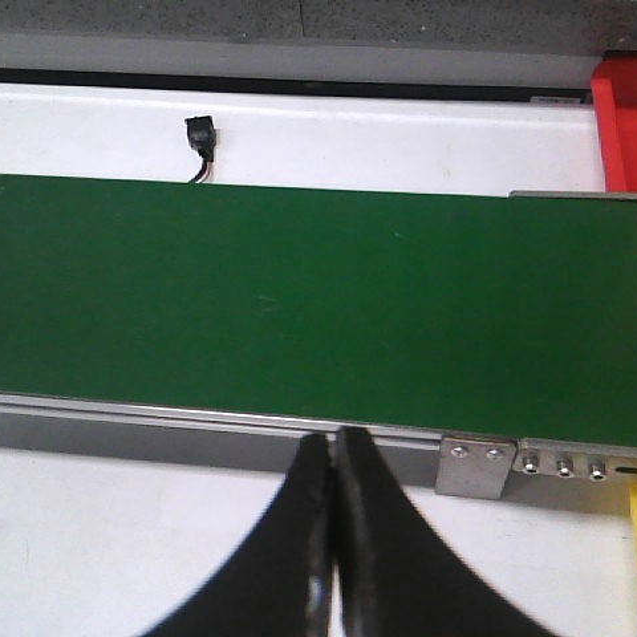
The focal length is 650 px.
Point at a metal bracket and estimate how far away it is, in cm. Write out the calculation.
Pixel: (475, 465)
Edges: (439, 462), (509, 469)
Span in the image = sqrt((509 - 439)^2 + (469 - 462)^2) = 70 px
Physical span ≈ 3.2 cm
Distance from the camera = focal length * physical span / span in the image = 650 * 3.2 / 70 = 29.7 cm
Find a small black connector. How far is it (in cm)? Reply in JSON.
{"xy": [198, 126], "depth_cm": 51.4}
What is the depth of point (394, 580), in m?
0.07
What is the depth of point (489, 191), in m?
0.47
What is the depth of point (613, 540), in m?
0.33
